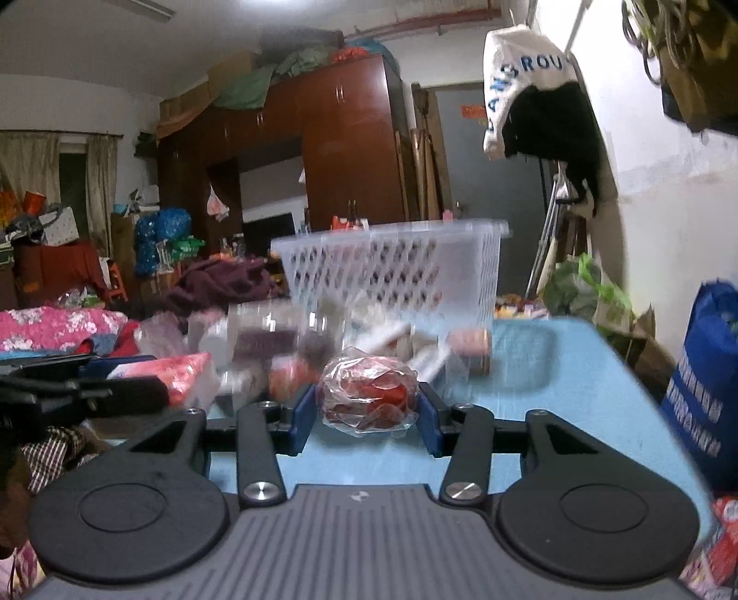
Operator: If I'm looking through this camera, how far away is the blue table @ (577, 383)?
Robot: approx. 0.24 m
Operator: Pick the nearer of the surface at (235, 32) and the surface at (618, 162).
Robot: the surface at (618, 162)
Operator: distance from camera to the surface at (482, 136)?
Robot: approx. 2.42 m
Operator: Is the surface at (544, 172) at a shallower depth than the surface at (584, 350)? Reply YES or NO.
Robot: NO
